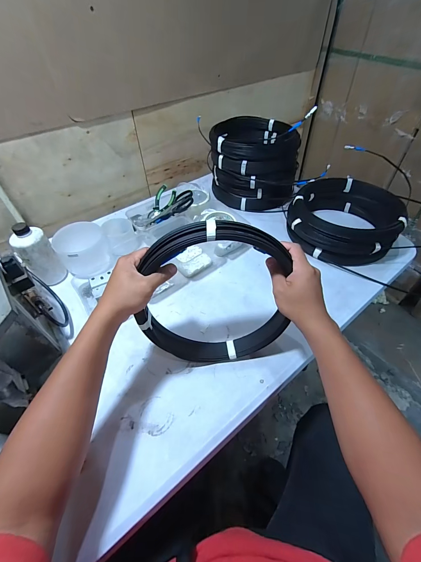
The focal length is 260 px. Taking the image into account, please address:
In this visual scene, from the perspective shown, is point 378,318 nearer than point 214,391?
No

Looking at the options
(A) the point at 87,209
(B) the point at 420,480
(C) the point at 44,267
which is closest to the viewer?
(B) the point at 420,480

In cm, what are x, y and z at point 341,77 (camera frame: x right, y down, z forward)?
(59.0, -91.7, 115.8)

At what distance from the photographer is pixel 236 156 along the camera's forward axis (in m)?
0.748

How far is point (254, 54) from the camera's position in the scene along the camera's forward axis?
101.4cm

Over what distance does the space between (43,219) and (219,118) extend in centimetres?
75.3

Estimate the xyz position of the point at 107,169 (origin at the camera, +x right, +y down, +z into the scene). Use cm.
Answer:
(-36.3, -39.2, 90.3)

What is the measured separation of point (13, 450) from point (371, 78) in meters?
1.573

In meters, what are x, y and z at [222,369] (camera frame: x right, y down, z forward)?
(0.024, 0.173, 0.502)

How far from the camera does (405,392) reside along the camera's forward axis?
43.59 inches

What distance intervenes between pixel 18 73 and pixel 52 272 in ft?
1.660

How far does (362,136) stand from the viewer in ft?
3.909

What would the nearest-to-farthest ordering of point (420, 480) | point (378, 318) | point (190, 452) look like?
1. point (420, 480)
2. point (190, 452)
3. point (378, 318)

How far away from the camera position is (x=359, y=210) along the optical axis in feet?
2.621

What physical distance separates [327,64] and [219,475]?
5.882 ft

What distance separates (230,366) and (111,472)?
0.254 metres

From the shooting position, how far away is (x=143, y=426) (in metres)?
0.438

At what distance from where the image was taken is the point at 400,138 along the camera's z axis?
1075mm

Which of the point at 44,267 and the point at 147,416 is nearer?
the point at 147,416

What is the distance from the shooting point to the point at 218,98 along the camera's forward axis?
38.87 inches

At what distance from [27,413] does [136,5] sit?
0.975 m

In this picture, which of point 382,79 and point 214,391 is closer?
point 214,391

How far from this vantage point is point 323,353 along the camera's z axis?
0.369m
